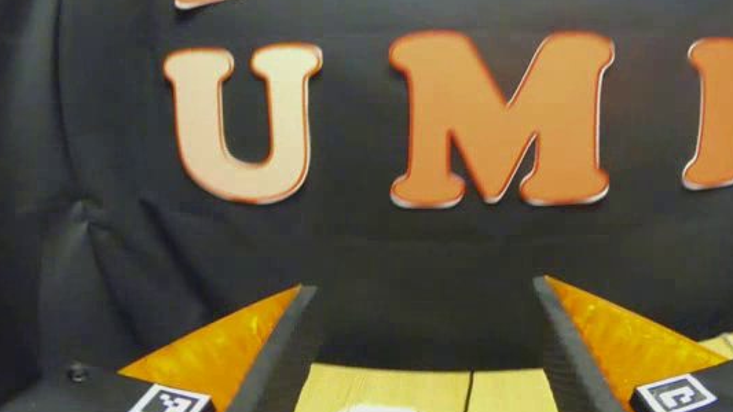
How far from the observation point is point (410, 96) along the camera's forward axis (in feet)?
1.652

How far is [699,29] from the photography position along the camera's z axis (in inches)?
15.53

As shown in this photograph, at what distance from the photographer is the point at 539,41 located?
44.4cm

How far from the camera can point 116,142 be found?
0.645 metres

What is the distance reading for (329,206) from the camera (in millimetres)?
605

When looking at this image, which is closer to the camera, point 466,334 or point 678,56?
point 678,56

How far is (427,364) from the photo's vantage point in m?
0.759

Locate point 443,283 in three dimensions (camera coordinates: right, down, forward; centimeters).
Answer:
(11.0, 13.5, 64.2)

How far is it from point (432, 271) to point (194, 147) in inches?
15.46

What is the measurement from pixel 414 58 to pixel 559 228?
322mm

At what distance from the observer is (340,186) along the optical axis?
58.5 centimetres

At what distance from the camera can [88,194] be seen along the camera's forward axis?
71.6 cm

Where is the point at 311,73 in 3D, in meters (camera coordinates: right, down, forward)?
(-0.069, -0.179, 0.506)

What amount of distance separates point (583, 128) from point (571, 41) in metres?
0.123

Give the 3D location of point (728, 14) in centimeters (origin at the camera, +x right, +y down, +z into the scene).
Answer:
(47.2, -24.7, 37.4)

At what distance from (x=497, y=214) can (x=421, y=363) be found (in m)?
0.378

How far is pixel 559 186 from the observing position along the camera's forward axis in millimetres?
528

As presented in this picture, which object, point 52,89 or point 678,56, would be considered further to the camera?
point 52,89

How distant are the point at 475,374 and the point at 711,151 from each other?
601 millimetres

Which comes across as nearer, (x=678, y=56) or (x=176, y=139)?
(x=678, y=56)

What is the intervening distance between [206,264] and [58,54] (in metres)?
0.498
